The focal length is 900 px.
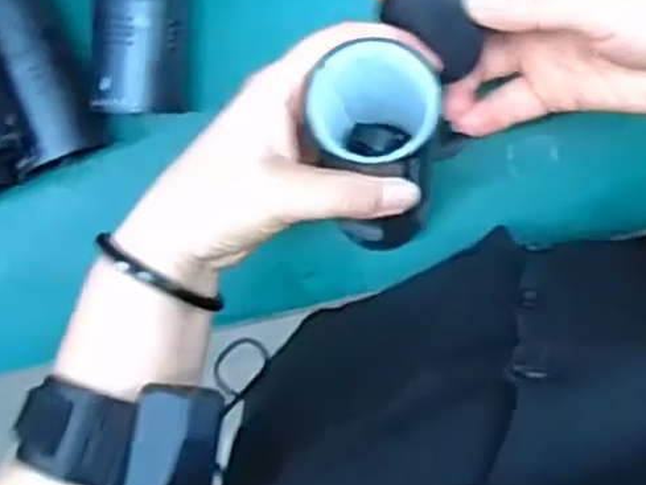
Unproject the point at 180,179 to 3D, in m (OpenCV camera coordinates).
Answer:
(-0.059, -0.027, 0.369)

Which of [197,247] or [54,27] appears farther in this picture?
[54,27]

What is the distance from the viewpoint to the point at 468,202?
538 millimetres

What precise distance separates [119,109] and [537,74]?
244mm

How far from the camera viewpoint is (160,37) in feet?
1.698

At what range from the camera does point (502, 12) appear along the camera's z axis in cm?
33.9

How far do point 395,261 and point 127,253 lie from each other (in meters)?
0.225

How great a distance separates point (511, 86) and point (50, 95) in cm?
27.9

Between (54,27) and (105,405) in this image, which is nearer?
(105,405)

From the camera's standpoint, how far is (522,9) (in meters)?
0.338

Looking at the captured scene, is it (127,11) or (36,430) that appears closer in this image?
(36,430)

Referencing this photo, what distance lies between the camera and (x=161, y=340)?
1.210ft

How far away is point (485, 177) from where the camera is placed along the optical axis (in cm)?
53.3

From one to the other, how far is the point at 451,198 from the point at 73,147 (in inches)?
9.00

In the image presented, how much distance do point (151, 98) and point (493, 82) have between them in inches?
8.61

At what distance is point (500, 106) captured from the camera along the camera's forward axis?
38.3 cm

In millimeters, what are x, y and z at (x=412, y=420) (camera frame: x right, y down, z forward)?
(27, 52, 273)

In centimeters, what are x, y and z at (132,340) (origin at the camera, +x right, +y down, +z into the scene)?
(-7.6, 3.9, 36.8)

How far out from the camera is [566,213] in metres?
0.530

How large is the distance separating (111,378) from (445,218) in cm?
24.5

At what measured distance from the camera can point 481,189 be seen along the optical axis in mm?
535
